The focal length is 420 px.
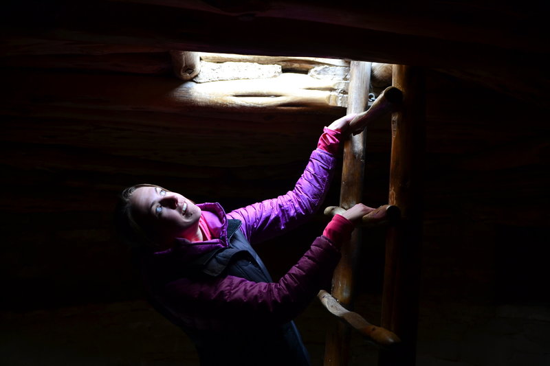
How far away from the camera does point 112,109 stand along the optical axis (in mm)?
2115

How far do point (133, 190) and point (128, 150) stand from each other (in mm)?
1170

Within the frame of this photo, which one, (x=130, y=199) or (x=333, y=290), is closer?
(x=130, y=199)

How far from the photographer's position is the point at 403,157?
1620 mm

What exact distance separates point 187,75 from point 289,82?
1.71ft

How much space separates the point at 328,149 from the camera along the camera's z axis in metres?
1.94

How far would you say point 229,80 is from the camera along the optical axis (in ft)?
7.01

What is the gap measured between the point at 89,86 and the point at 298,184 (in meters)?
1.11

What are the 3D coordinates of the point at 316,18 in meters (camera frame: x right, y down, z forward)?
(0.11, -0.42, 1.08)

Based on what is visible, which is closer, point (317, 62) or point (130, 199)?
point (130, 199)

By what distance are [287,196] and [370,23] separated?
3.26ft

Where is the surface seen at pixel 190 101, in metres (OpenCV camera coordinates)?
(-0.42, -0.40, 2.09)

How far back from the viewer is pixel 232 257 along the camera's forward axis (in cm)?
149

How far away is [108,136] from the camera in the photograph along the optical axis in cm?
243

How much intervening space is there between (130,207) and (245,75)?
38.0 inches

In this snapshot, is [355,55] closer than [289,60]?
Yes

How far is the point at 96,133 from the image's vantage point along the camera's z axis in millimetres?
2395

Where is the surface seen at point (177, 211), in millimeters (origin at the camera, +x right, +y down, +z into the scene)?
(-360, 106, 1544)

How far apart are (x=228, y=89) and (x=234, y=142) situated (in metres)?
0.54

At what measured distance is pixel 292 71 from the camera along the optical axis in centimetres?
225

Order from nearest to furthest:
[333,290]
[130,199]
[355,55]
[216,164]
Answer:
1. [355,55]
2. [130,199]
3. [333,290]
4. [216,164]

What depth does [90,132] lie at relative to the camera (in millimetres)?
2383

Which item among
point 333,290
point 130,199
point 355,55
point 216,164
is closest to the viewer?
point 355,55
